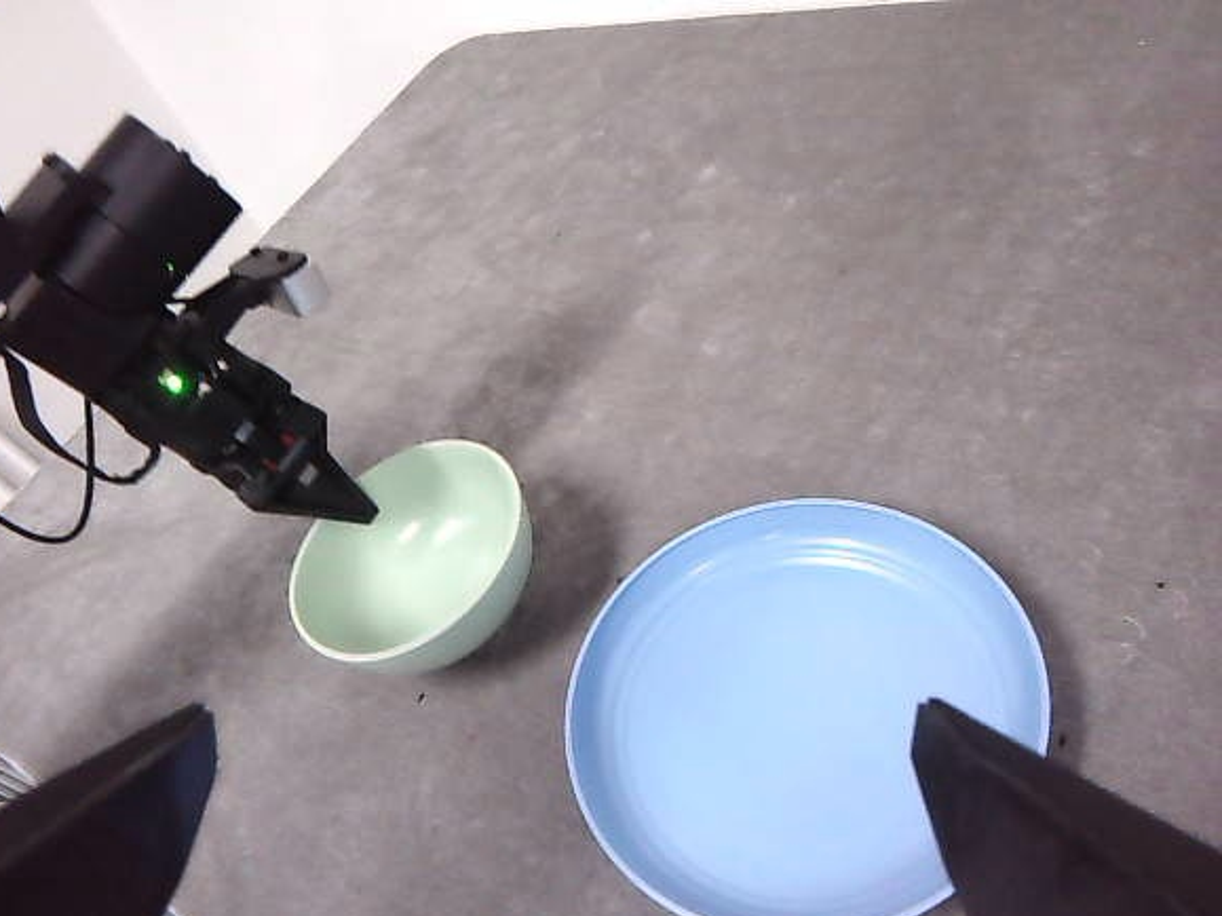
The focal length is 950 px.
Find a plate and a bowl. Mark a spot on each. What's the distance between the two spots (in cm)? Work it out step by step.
Plate: pixel (811, 718), depth: about 40.9 cm
Bowl: pixel (412, 554), depth: about 53.4 cm
Offset across the image: about 20.2 cm
Depth offset = 53.4 - 40.9 = 12.5 cm
Straight-line distance = sqrt(offset across the image^2 + depth offset^2) = sqrt(20.2^2 + 12.5^2) = 23.8 cm
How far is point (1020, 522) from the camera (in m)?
0.43
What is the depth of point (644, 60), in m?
0.82
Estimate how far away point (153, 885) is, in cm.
10.8
